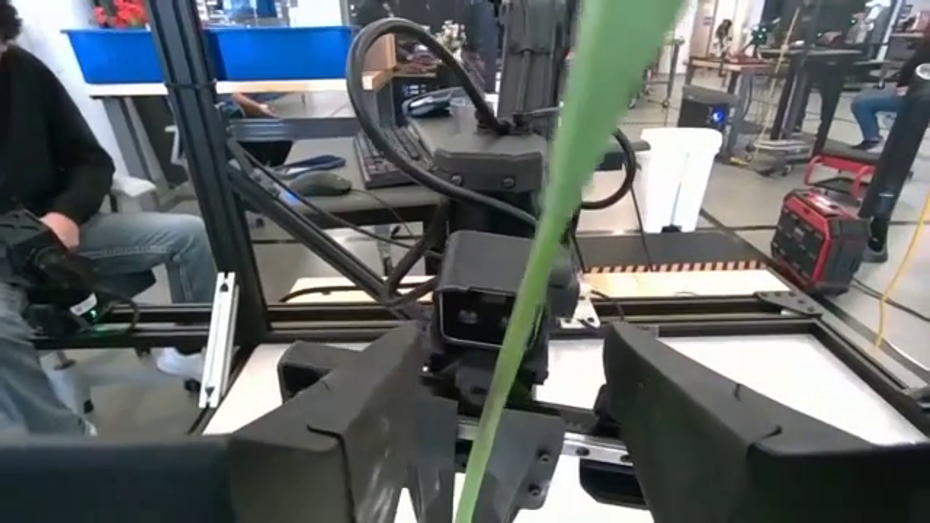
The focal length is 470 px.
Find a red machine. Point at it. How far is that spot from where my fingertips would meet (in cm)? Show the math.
Where the fingertips would meet: pixel (517, 344), depth ≈ 10.9 cm
Red machine: pixel (821, 233), depth ≈ 222.5 cm
Forward = object depth - fingertip depth = 222.5 - 10.9 = 211.6 cm
Right of the fingertips ≈ 166.4 cm
Down from the fingertips ≈ -17.1 cm
Total distance = sqrt(forward^2 + right^2 + down^2) = sqrt(211.6^2 + 166.4^2 + (-17.1)^2) = 269.7 cm
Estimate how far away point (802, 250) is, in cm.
236.5
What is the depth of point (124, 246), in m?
1.389
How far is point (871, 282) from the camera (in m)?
2.397
